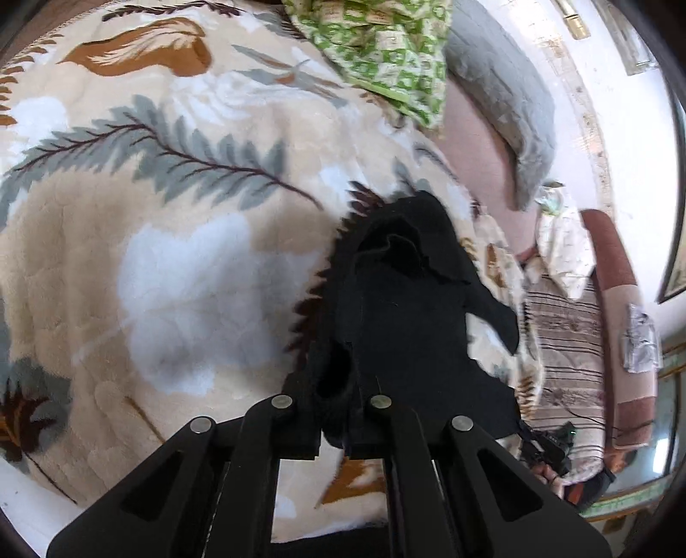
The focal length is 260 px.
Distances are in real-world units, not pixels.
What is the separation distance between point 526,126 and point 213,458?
719 millimetres

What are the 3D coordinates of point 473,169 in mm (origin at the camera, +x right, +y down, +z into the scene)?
(368, -286, 563)

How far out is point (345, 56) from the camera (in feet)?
0.97

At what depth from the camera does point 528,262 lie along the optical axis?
0.76 m

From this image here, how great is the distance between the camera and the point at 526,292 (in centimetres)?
70.7

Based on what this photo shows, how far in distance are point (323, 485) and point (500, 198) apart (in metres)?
0.77

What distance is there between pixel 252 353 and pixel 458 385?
0.20 m

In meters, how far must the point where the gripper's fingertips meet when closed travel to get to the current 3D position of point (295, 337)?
0.03

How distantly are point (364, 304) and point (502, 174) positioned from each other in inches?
25.50

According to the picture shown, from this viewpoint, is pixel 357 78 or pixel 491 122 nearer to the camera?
pixel 357 78

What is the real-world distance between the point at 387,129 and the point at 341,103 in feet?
0.47

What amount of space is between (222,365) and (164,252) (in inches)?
2.55

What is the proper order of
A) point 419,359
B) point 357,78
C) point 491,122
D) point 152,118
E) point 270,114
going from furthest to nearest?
point 491,122 > point 357,78 > point 419,359 > point 270,114 > point 152,118

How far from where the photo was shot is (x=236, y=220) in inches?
5.71

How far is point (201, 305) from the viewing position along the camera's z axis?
12.3cm

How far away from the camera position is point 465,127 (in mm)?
489

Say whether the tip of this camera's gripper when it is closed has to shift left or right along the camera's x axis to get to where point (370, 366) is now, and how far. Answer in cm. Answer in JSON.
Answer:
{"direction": "right", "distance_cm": 2.7}

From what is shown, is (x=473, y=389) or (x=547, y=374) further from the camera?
(x=547, y=374)

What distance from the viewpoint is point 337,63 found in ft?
0.97

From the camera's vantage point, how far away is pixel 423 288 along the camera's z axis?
231mm

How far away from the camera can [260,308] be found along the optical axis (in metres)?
0.14

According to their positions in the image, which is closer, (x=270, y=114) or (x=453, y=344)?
(x=270, y=114)

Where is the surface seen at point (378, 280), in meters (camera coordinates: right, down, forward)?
(0.037, 0.000, 0.198)

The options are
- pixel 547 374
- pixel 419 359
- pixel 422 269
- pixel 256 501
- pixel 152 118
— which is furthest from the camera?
pixel 547 374

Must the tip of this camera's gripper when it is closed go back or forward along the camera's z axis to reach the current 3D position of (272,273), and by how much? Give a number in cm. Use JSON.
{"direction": "forward", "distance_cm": 2.2}

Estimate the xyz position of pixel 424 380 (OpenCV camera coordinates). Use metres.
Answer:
(0.078, 0.082, 0.197)

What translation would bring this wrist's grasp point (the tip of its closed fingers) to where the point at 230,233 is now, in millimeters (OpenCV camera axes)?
(-56, -62, 11)
